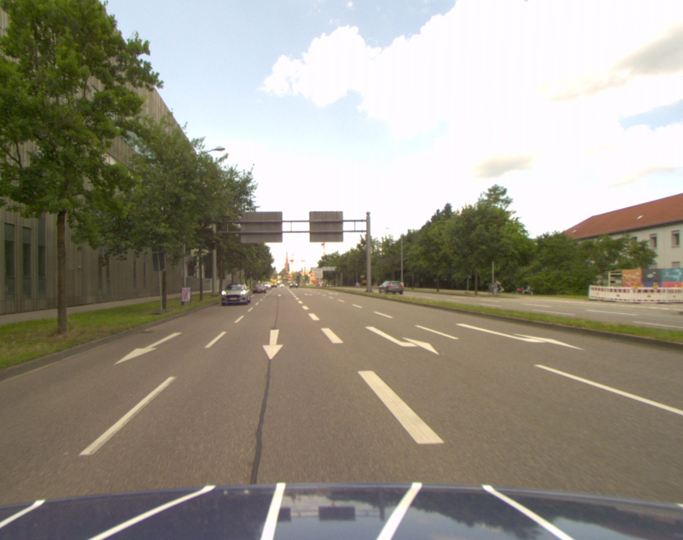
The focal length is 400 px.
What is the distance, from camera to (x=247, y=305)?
2693 cm

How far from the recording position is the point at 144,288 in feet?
115

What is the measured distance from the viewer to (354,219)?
38939 millimetres

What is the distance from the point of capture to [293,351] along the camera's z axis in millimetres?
9369

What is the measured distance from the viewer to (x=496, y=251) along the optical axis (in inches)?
1619

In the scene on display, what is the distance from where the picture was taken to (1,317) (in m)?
16.1

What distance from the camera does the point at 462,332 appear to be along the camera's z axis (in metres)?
11.8

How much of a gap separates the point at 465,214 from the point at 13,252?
3765cm

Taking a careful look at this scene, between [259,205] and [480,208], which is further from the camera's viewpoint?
[480,208]

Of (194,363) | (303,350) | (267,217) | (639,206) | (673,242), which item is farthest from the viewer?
(639,206)

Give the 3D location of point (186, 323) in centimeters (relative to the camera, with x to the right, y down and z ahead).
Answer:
(-663, 222, 1601)

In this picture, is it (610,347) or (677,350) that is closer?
(677,350)

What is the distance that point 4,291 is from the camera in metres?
16.5

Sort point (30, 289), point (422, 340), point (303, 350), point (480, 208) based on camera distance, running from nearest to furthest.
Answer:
1. point (303, 350)
2. point (422, 340)
3. point (30, 289)
4. point (480, 208)

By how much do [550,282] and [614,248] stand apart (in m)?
6.66

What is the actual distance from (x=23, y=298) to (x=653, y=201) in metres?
73.7

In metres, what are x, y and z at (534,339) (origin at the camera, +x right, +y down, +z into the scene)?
(4.54, 1.71, 10.56)

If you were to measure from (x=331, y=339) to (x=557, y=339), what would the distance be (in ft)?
17.8

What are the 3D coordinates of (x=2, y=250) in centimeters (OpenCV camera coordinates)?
(-1576, -93, 1648)

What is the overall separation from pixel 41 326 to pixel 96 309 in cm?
894

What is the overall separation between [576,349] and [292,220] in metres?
31.1

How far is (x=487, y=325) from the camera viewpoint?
1354 cm

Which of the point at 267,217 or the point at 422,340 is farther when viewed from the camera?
the point at 267,217
